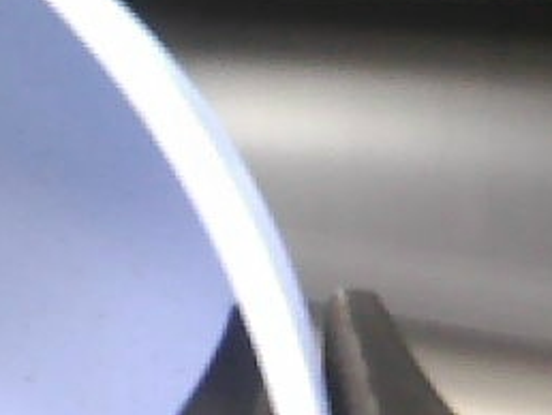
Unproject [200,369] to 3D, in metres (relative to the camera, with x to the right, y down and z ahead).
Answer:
(-0.010, 0.022, 0.147)

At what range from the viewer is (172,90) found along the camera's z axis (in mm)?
95

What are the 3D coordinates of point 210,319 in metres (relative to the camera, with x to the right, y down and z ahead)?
(-0.009, 0.015, 0.146)

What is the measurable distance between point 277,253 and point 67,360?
65 millimetres

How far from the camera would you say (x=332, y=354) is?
10.0cm

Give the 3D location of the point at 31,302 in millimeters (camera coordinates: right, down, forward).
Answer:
(-36, 14, 158)

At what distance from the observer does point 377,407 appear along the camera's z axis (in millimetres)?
90

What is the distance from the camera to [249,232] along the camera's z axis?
9.3 centimetres

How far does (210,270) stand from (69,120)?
2.9cm

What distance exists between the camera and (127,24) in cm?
9.8

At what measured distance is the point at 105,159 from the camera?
0.147m

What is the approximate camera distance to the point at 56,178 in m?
0.152

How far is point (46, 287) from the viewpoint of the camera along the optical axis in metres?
0.157

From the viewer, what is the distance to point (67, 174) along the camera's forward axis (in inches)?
5.94
